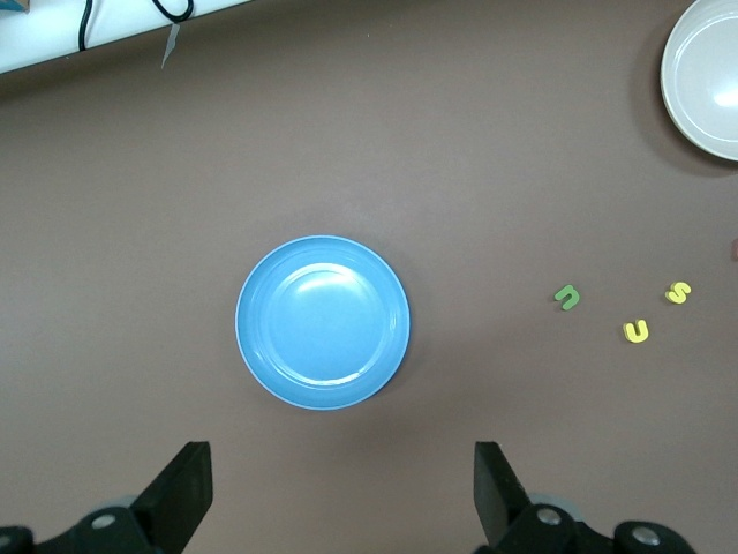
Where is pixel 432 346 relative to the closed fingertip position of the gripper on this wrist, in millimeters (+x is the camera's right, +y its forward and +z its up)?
(81, 359, -13)

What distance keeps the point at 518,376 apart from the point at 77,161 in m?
0.586

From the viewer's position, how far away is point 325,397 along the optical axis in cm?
51.4

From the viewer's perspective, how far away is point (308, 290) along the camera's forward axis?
0.521m

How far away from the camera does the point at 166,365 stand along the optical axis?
537 mm

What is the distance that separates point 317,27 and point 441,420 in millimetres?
483

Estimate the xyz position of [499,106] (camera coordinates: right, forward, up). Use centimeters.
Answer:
(14.7, 51.3, 20.2)

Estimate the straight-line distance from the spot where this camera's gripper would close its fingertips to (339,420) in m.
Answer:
0.381

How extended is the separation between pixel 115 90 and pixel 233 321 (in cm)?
31.1

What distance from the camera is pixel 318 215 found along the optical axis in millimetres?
525

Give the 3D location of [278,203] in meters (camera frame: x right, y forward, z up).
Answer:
(-0.111, 0.527, 0.092)

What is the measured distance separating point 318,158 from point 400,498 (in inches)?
16.23

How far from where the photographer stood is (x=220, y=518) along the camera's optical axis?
538 millimetres

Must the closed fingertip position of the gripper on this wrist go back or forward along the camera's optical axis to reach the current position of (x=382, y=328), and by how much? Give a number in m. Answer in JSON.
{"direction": "forward", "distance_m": 0.352}

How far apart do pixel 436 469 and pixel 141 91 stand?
1.872 feet

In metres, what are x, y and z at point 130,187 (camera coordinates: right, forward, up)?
(-0.290, 0.533, 0.113)

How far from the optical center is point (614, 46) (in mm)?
505

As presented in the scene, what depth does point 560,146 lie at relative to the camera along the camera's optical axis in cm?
51.1

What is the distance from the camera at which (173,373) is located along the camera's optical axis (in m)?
0.537

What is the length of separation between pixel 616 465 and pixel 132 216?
64.5 cm

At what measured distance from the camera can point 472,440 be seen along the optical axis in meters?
0.524

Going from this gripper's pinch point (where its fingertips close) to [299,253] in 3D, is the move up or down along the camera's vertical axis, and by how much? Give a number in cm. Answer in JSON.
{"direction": "up", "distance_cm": 9.5}
